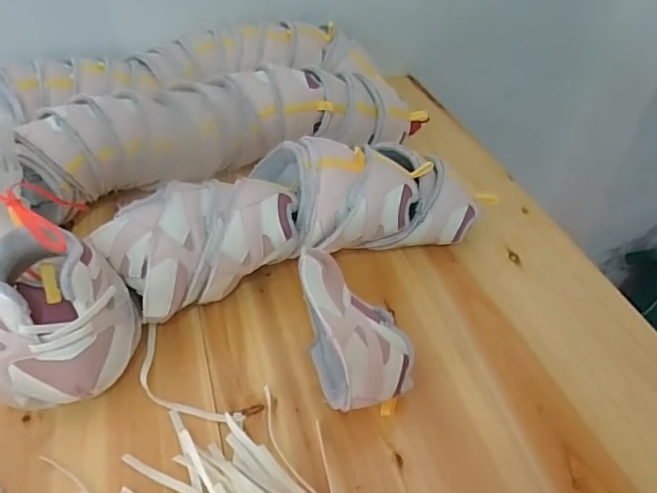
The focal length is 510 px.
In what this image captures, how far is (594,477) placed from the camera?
373mm

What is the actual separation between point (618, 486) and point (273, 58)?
1.859ft

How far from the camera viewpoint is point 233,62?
2.107 feet

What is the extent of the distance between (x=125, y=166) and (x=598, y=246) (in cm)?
100.8

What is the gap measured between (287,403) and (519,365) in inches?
7.84

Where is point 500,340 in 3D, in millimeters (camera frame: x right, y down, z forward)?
(153, 84, 455)

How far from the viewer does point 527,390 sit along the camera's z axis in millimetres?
423

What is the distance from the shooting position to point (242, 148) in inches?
22.85

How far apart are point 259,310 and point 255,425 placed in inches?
4.55

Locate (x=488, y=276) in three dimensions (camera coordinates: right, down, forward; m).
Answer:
(0.158, 0.030, 0.507)

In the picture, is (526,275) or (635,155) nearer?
(526,275)

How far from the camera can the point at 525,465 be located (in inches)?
15.02

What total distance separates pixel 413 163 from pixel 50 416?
390 mm

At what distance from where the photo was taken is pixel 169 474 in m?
0.380

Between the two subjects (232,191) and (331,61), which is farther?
(331,61)

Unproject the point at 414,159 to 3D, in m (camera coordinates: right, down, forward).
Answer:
(0.086, -0.087, 0.512)

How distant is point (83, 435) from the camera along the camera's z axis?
15.78 inches

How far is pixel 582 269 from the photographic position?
1.709ft

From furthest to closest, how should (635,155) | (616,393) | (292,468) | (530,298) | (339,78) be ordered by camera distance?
(635,155) → (339,78) → (530,298) → (616,393) → (292,468)

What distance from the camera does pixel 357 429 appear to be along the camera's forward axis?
400 mm

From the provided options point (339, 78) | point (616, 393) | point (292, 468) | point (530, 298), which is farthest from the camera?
point (339, 78)

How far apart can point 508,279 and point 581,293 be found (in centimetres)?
6.9

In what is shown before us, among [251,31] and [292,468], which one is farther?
[251,31]
